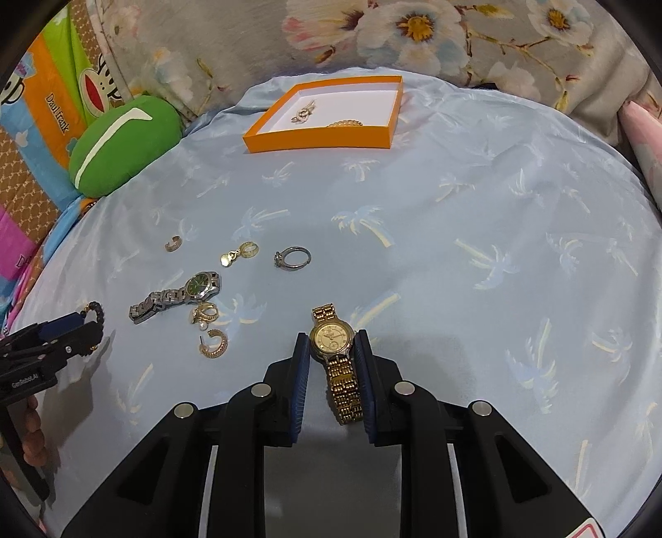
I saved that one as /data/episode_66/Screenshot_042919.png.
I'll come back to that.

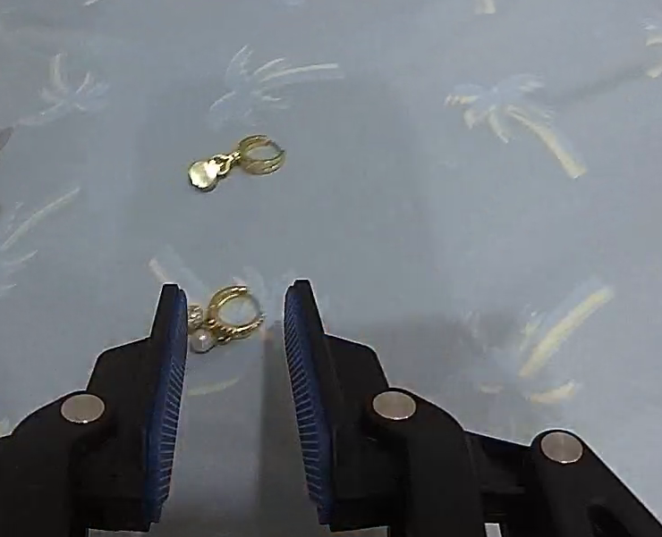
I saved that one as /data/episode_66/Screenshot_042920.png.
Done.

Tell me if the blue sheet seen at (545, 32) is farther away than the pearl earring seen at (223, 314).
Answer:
yes
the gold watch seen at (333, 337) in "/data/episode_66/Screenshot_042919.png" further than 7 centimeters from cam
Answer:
yes
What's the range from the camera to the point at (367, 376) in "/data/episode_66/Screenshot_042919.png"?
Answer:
Its depth is about 9.0 centimeters.
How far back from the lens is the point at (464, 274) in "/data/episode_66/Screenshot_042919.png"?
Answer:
The depth is 14.4 centimeters.
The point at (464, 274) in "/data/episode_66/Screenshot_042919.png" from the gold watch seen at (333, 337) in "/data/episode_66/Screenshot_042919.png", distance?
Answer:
I get 9.1 centimeters.
